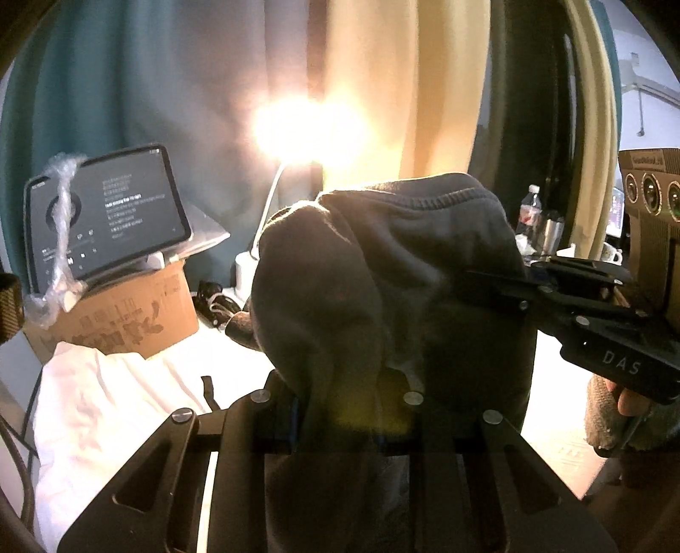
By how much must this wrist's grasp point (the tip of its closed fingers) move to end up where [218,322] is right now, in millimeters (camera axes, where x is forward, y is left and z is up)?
(246, 187, -31)

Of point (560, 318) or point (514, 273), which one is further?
point (514, 273)

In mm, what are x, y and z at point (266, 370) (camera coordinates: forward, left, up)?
(316, 93, -117)

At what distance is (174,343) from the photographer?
328 millimetres

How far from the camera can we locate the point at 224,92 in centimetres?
27.8

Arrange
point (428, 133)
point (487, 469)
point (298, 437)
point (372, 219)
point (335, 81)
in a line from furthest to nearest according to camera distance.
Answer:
point (428, 133), point (335, 81), point (372, 219), point (298, 437), point (487, 469)

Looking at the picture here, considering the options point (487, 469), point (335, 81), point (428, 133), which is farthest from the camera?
point (428, 133)

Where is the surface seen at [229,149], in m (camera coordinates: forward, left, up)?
(0.339, 0.166, 0.199)

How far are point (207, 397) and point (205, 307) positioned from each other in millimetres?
176

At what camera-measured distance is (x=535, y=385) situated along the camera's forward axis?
0.280 metres

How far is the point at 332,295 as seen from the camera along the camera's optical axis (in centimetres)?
8.6

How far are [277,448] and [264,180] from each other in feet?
1.328

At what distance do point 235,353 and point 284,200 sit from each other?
0.266 metres

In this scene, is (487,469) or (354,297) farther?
(354,297)

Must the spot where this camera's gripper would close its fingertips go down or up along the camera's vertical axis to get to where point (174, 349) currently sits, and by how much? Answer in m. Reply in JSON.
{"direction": "down", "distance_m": 0.066}

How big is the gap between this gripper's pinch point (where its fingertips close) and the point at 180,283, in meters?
0.277

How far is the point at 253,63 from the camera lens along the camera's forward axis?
0.849ft

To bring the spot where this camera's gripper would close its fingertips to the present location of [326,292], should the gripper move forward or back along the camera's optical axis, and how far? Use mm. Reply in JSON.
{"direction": "back", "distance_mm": 45}

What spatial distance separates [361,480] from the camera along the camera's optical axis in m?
0.069

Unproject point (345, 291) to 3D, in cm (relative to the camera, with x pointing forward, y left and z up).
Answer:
(8.7, -0.3, -0.4)

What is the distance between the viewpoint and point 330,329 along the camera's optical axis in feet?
0.279

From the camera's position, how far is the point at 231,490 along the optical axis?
0.040m

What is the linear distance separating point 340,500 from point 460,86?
0.601m

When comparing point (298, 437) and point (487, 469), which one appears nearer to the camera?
point (487, 469)

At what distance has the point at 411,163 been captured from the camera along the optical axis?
51.8 centimetres

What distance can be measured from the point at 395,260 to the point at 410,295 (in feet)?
0.060

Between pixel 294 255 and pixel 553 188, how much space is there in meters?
1.230
